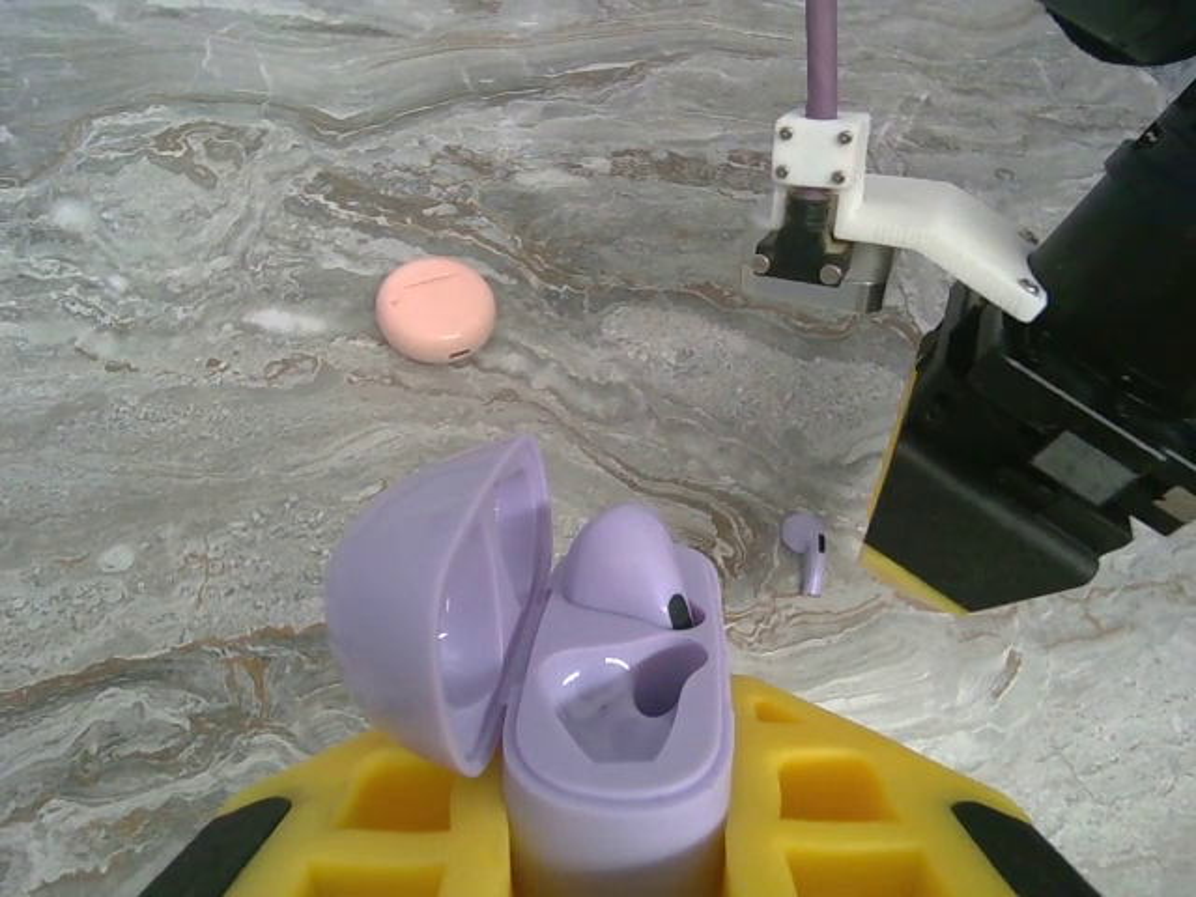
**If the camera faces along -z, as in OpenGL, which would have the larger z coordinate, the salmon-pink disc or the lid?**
the lid

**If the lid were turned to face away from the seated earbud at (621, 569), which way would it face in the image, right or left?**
left

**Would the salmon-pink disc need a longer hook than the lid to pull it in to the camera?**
yes

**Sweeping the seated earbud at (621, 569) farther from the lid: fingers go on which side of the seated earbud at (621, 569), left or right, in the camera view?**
left

